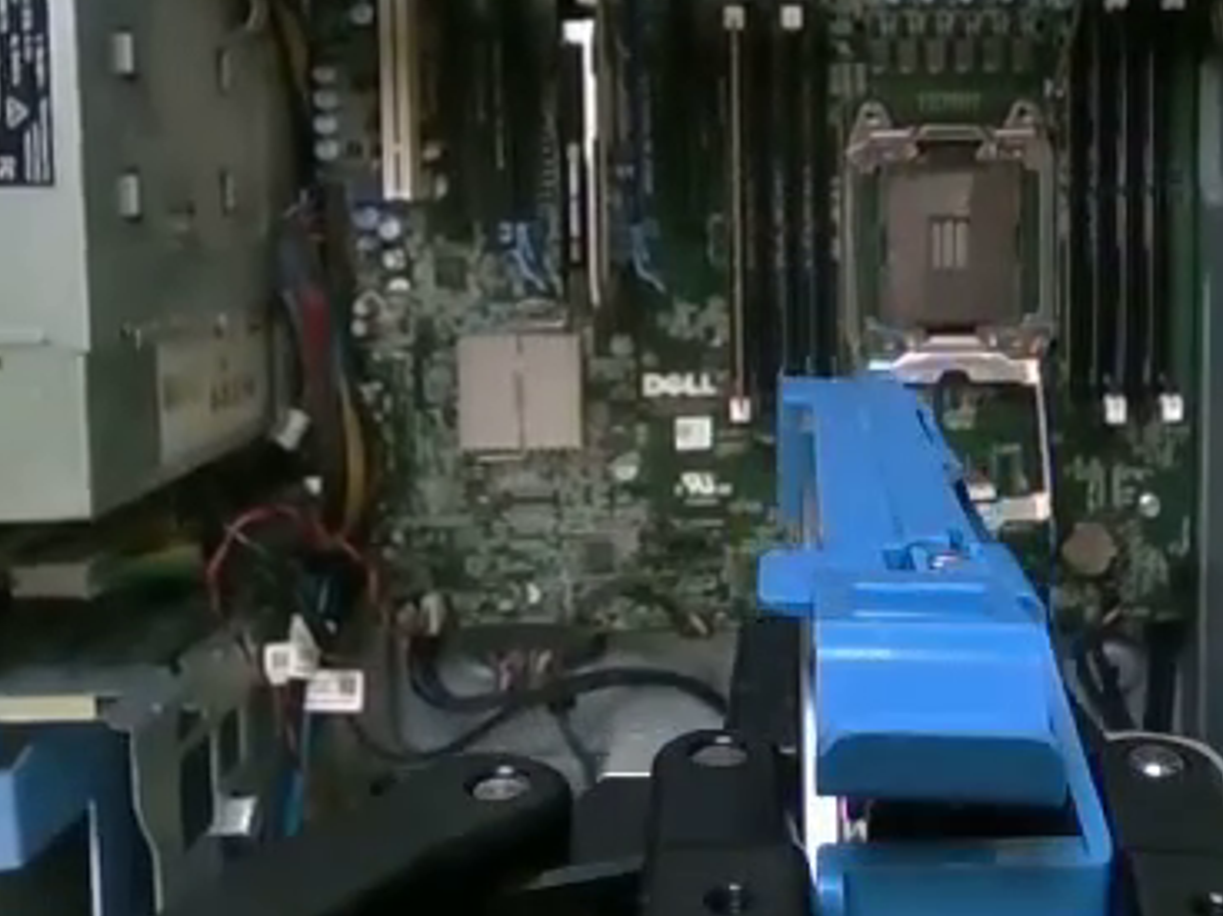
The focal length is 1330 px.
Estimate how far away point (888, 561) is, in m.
0.144
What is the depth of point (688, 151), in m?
0.485
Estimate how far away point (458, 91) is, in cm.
48.3
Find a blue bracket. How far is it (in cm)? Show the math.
Location: (941, 707)
Opposite edges: (813, 723), (1062, 677)
Apparent size = sqrt((1062 - 813)^2 + (723 - 677)^2) = 253 px
Physical size ≈ 2.2 cm
Distance = focal length * physical size / apparent size = 1330 * 2.2 / 253 = 11.6 cm
